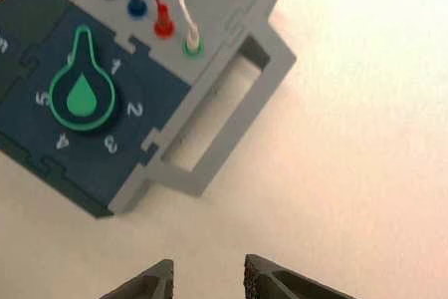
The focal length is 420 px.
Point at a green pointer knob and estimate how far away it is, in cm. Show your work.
Location: (81, 92)
Opposite edges: (49, 93), (104, 70)
Size in pixels = sqrt((104 - 49)^2 + (93 - 70)^2) = 60 px
Actual size: about 3.7 cm
Distance from the camera = focal length * actual size / size in pixels = 420 * 3.7 / 60 = 25.9 cm
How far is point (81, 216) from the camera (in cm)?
36.8
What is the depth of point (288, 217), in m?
0.37
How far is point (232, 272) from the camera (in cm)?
37.0
